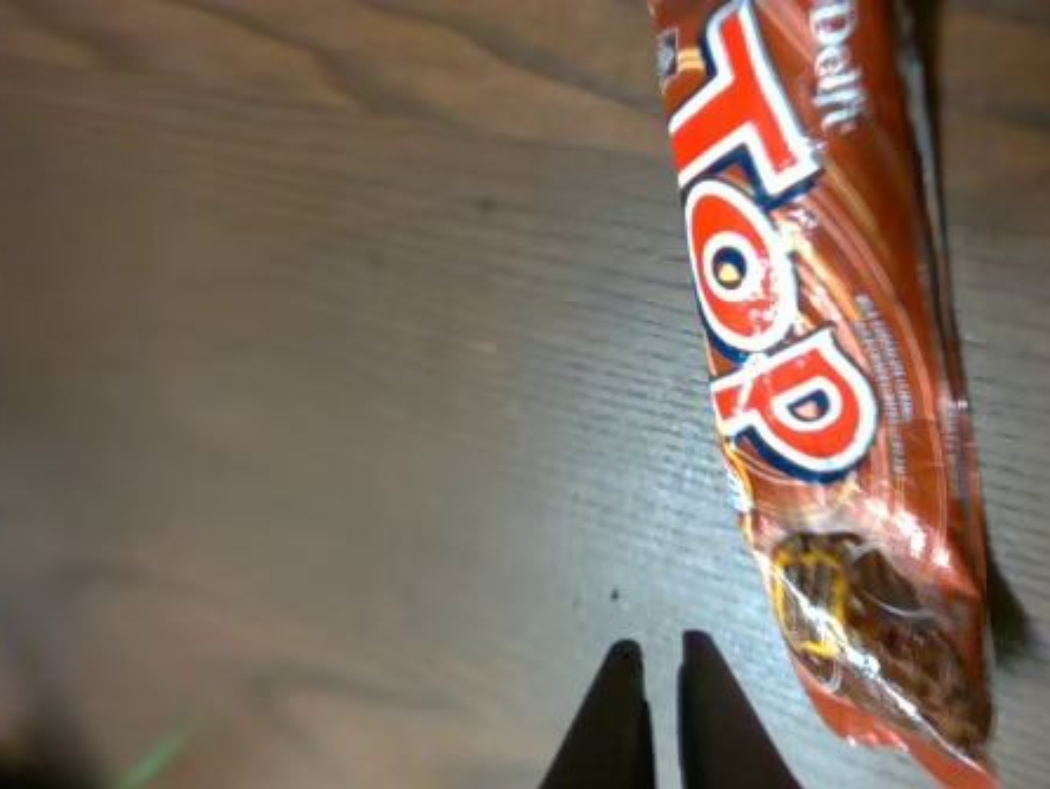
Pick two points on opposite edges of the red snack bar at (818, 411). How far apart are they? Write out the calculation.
Actual size: about 4.9 cm
Edges: (719, 425), (964, 392)
Size in pixels = sqrt((964 - 719)^2 + (425 - 392)^2) = 247 px
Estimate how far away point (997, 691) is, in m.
0.17
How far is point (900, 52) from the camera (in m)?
0.13
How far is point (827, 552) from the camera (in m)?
0.16
